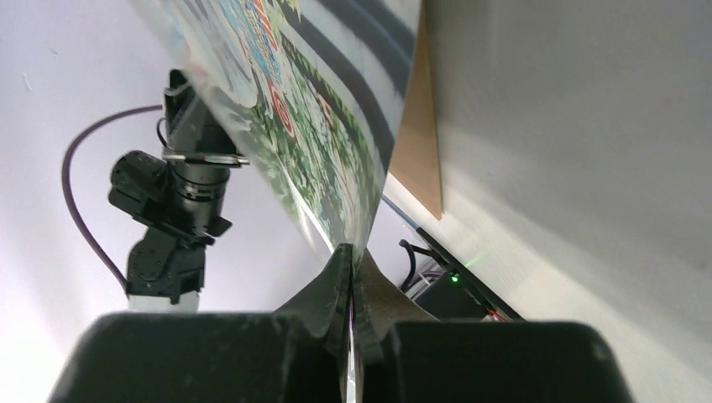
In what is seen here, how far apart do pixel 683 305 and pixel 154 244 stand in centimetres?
39.5

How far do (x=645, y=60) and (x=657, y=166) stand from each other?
2.0cm

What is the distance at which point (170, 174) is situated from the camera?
1.163ft

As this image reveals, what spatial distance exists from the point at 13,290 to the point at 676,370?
2.461 ft

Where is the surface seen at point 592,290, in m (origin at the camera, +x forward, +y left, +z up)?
(0.126, -0.082, -0.030)

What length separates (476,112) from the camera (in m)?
0.092

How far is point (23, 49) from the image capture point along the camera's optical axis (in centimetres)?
44.2

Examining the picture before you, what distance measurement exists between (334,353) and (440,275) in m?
0.365

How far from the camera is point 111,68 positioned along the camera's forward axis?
0.478 meters

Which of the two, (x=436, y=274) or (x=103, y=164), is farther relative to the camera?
(x=103, y=164)

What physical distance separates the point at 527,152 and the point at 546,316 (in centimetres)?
20.2

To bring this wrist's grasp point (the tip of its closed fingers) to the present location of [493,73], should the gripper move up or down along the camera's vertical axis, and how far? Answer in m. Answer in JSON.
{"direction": "up", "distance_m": 0.044}

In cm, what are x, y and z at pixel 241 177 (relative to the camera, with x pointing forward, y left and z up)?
(56.8, 18.1, 4.3)

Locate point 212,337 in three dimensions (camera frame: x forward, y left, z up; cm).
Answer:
(3.3, 1.3, -1.2)

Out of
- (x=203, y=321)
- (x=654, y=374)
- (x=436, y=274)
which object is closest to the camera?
(x=203, y=321)

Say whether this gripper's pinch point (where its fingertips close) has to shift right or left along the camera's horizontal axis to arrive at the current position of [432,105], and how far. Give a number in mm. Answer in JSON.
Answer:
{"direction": "right", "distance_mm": 25}

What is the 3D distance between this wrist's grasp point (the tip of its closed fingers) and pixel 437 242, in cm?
26.4

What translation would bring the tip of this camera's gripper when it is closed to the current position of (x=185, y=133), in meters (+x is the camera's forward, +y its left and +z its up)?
(0.165, 0.147, 0.081)

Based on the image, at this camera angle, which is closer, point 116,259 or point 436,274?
point 436,274

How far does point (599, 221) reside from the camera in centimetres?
8.4

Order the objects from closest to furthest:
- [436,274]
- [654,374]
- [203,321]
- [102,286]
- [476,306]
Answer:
[203,321]
[654,374]
[476,306]
[436,274]
[102,286]

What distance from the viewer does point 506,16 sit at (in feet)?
0.189

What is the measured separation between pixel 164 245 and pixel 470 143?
344 millimetres

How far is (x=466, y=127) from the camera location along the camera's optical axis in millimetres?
104

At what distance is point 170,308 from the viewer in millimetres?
365

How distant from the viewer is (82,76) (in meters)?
0.471

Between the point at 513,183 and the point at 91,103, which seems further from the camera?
the point at 91,103
